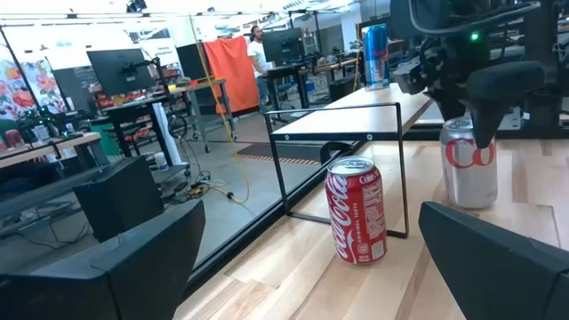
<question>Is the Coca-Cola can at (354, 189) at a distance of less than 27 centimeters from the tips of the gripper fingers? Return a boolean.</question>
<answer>true</answer>
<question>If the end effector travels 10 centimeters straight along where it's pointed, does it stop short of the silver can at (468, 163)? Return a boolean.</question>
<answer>true</answer>
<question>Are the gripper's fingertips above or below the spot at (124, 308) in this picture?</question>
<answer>above</answer>
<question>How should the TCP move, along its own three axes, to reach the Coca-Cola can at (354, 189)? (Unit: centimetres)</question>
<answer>right: 6.1; down: 7.7; forward: 18.5</answer>
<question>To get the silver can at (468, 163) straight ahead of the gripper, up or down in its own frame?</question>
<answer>down</answer>
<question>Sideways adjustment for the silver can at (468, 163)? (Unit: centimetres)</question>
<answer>right: 23.2</answer>
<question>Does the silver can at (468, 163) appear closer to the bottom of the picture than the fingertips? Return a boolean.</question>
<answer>false</answer>
